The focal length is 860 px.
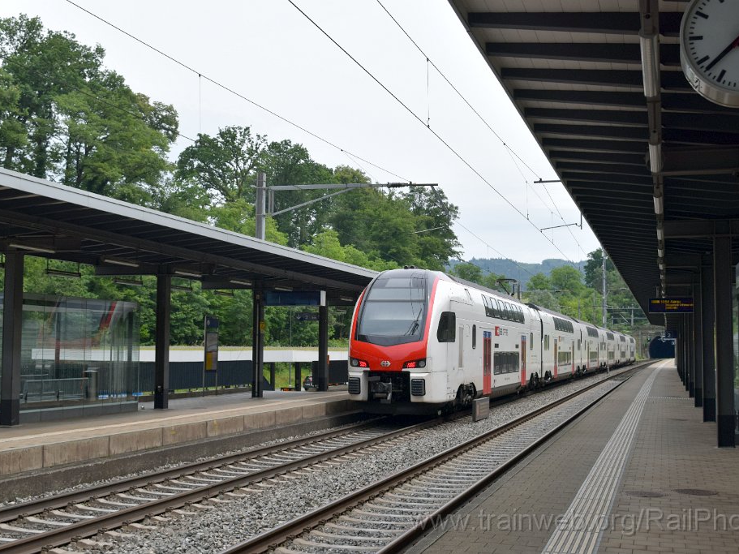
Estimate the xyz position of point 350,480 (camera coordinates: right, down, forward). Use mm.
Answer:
(-262, 2733, 11599)

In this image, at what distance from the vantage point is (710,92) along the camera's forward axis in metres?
6.75

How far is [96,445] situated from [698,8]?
9334 millimetres

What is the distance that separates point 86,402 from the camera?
698 inches

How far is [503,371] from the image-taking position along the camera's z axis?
24.8 meters

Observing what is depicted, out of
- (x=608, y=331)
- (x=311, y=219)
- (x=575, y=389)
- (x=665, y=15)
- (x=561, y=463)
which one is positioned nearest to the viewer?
(x=665, y=15)

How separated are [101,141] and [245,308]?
12693mm

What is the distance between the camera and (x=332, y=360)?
129 feet

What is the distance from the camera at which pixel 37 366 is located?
16.5 meters

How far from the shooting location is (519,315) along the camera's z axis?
27.4 meters

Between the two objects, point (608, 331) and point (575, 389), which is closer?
point (575, 389)

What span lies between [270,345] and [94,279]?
16.6 metres

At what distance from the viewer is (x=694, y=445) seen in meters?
14.9

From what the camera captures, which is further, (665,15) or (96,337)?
(96,337)

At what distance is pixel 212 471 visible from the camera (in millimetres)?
12357

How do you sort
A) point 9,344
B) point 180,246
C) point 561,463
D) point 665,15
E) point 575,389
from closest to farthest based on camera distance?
1. point 665,15
2. point 561,463
3. point 9,344
4. point 180,246
5. point 575,389

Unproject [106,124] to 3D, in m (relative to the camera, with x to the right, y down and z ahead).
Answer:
(-13.31, -7.73, 43.53)

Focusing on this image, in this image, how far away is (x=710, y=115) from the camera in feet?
31.3

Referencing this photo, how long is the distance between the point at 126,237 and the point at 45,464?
244 inches

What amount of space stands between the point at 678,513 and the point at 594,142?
5138mm

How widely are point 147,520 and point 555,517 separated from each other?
4.13 metres

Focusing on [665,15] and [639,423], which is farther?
[639,423]

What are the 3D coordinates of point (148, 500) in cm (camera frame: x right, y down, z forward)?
(-260, 262, 1009)
